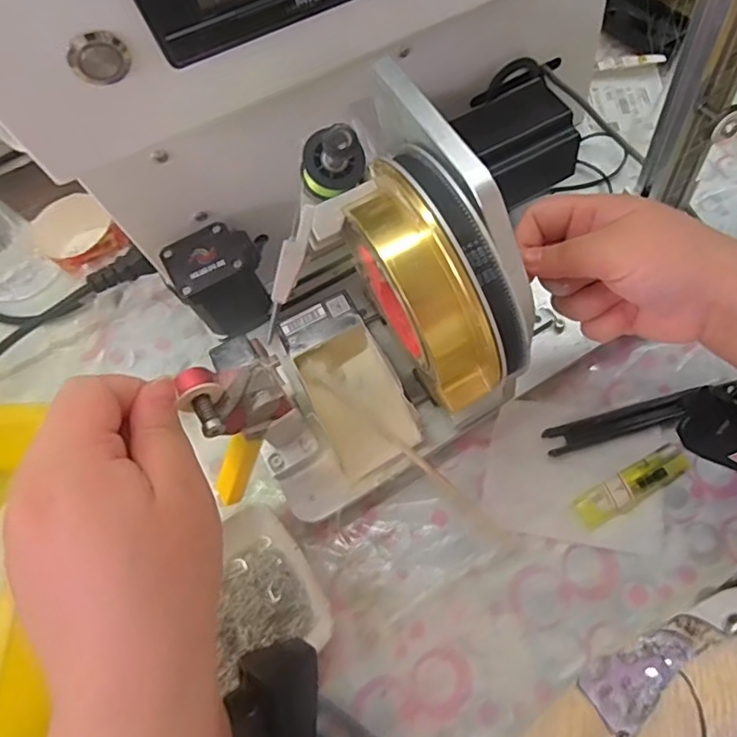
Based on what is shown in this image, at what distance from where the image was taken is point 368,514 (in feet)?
1.27

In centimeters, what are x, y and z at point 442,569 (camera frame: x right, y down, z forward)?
(4.9, 12.2, 36.6)

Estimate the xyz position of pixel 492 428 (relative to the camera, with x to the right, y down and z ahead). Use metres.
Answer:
(0.086, 0.040, 0.389)

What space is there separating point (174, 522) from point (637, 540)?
0.27 metres

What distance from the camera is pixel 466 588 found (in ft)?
1.18

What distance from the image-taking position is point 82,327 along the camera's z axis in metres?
0.48

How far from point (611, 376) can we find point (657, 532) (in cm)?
10.5

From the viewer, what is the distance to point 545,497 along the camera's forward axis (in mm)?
366

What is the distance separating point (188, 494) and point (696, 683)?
0.712 ft

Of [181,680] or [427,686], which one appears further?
[427,686]

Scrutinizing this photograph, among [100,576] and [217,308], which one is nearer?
[100,576]

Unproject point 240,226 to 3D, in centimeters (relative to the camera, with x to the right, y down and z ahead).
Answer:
(-7.4, -8.8, 36.5)

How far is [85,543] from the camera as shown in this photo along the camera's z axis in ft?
0.72

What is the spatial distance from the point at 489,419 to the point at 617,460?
0.286ft

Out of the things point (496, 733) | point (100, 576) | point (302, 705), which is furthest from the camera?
point (496, 733)

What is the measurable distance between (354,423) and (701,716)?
0.757 ft

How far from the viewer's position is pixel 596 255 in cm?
26.2

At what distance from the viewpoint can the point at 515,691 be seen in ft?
1.09

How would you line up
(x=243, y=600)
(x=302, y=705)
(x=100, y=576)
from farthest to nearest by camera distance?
1. (x=243, y=600)
2. (x=302, y=705)
3. (x=100, y=576)

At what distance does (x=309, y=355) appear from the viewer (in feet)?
1.25

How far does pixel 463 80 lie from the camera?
1.205ft

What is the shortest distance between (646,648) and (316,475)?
0.682ft

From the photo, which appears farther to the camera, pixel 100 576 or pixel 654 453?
pixel 654 453
